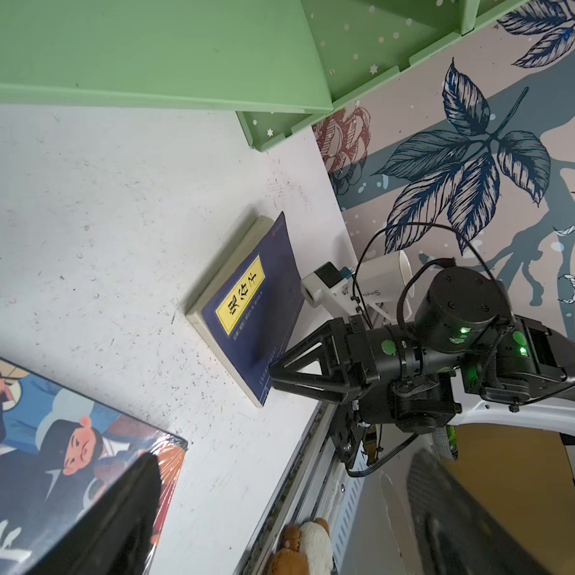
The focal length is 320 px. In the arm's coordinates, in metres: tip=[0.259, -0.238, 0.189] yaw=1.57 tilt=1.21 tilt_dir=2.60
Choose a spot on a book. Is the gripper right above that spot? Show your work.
Book: pixel (245, 312)
Going straight down, the gripper lands at: (52, 464)
Error right in the picture ≈ 0.149 m
Error up in the picture ≈ 0.129 m
Picture right, in the arm's axes = (cos(yaw), sin(yaw)) = (cos(1.57), sin(1.57)) = (0.001, 1.000)
Picture up, in the arm's axes = (-sin(yaw), cos(yaw)) = (-1.000, 0.001)
Move = error right × picture right + error up × picture up = 0.149 × (0.001, 1.000) + 0.129 × (-1.000, 0.001) = (-0.129, 0.149) m
New position = tip + move = (0.259, -0.238) + (-0.129, 0.149) = (0.130, -0.089) m
Length of the move = √((-0.129)² + 0.149²) = 0.197 m
Lined up (within 0.02 m)? 0.197 ≥ 0.02, so no
